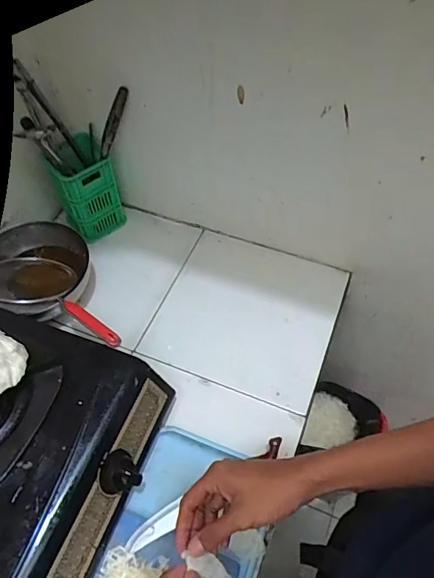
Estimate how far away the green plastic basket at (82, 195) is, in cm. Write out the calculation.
Endpoints: (75, 135), (111, 233)
Physical size ≈ 19.2 cm
Size in pixels = √((111 − 75)² + (233 − 135)²) = 104 px
Focal length ≈ 450 px
Distance = focal length × physical size / size in pixels = 450 × 19.2 / 104 = 83.1 cm
